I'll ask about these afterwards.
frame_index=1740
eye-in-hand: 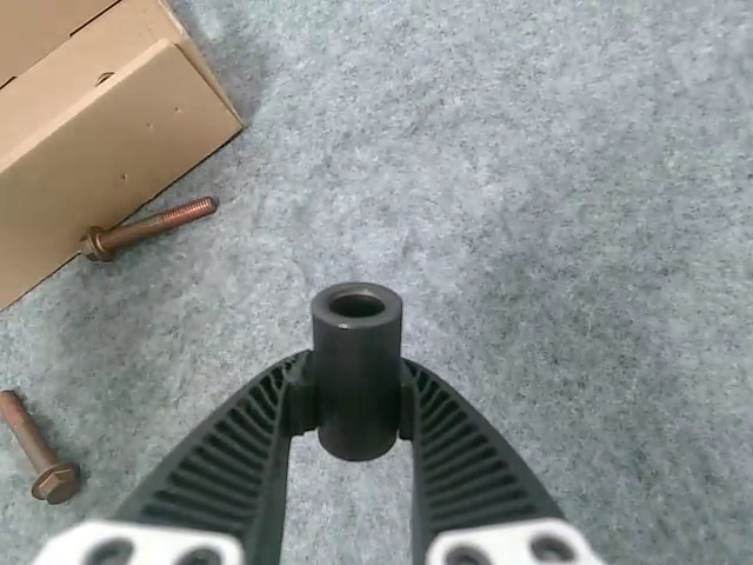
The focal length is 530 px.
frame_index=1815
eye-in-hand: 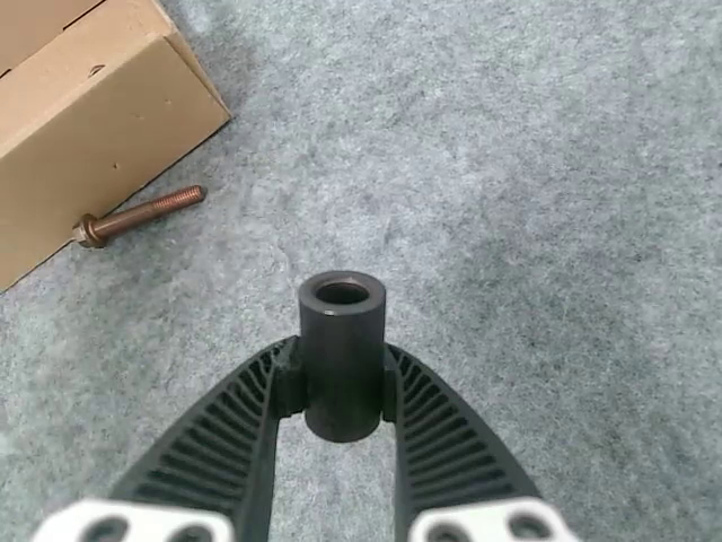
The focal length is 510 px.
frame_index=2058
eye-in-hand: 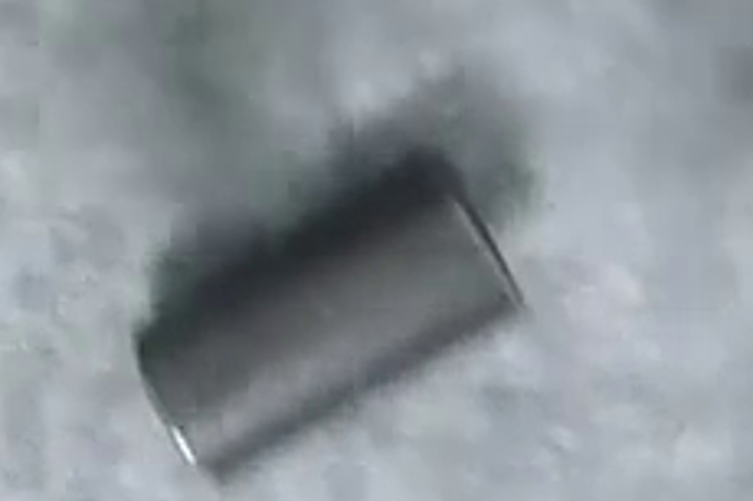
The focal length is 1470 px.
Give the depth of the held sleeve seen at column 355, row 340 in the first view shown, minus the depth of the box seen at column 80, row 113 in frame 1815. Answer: -0.141 metres
